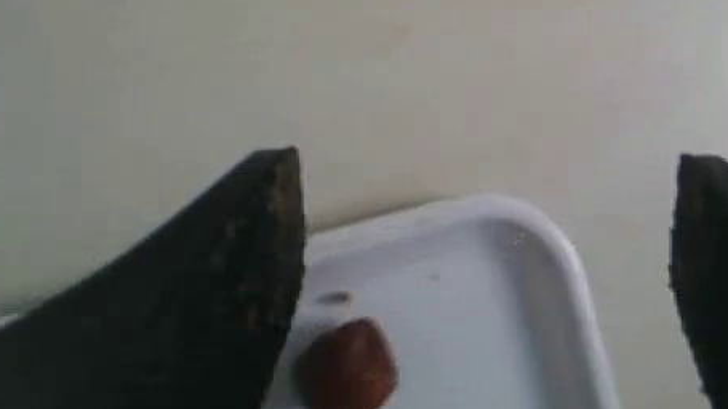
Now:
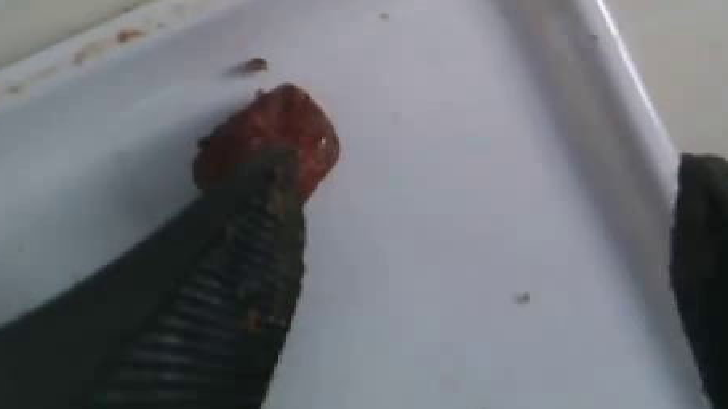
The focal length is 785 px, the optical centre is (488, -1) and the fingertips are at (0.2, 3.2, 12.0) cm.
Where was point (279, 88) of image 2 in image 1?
[364, 320]
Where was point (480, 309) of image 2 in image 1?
out of view
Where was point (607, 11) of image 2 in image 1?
[590, 304]
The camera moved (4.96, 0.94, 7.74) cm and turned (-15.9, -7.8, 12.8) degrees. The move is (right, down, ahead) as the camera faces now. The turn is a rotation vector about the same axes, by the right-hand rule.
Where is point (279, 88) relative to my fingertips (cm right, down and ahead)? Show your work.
Same point in image 1: (364, 320)
Lens distortion: small
Corrected for the turn = (364, 320) rotated by (15.9, 7.8, -12.8) degrees = (522, 92)
Shift in x = 522 - 279 = 243 px
Pixels from centre = 522 - 488 = 34 px
Depth = (focal length · move right - pixels from centre · move ahead) / shift = (785 · 4.96 - 34 · 7.74) / 243 = (3893.6 - 263.16) / 243 = 3630.44 / 243 = 14.9 cm
Right of the camera = (x - centre x) · depth / focal length = (279 - 488) · 14.9 / 785 = -4.0 cm
Down from the camera = (y - centre y) · depth / focal length = (88 - (-1)) · 14.9 / 785 = 1.7 cm
From the fingertips = (right, down, depth) - fingertips = (-4.0, 1.7, 14.9) - (0.2, 3.2, 12.0) = (-4.2, -1.5, 2.9) cm
Is that point where the fingertips would close? no
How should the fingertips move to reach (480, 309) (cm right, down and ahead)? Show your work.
Same point in image 1: out of view, so can't triangulate
Depth by eye ≈ 16.6 cm
Right of the camera = (x - centre x) · depth / focal length = (480 - 488) · 16.6 / 785 = -0.2 cm
Down from the camera = (y - centre y) · depth / focal length = (309 - (-1)) · 16.6 / 785 = 6.6 cm
From the fingertips = (right, down, depth) - fingertips = (-0.2, 6.6, 16.6) - (0.2, 3.2, 12.0) = (-0.4, 3.4, 4.6) cm
Is that point where the fingertips would close? no
